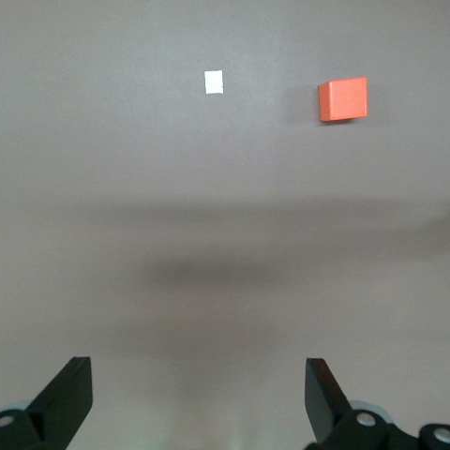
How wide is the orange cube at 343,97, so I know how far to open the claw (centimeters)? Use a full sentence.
A grasp on the orange cube at 343,97 requires a jaw opening of about 5.9 cm.

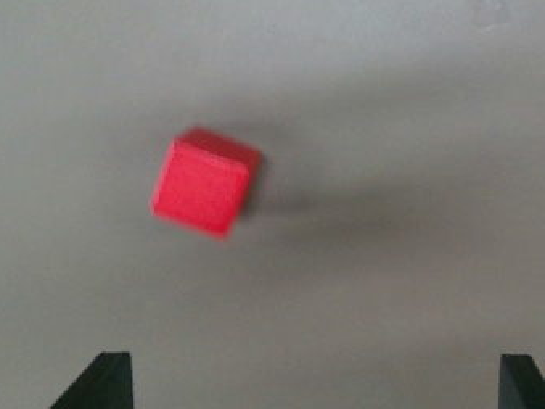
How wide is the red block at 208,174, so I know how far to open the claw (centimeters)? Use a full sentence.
A grasp on the red block at 208,174 requires a jaw opening of about 5.2 cm.

